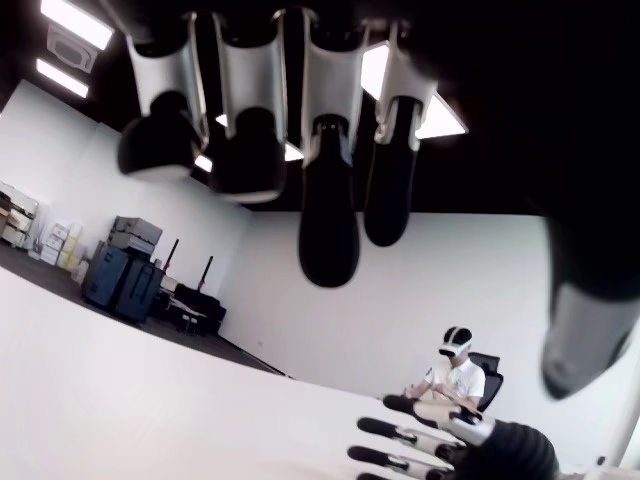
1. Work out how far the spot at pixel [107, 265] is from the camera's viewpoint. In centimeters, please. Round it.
439 cm
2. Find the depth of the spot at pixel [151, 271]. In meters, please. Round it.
4.64 m
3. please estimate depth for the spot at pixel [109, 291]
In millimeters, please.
4400 mm
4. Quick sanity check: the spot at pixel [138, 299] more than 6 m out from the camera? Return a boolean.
False
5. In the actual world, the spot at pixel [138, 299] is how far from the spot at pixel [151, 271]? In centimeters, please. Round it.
37 cm
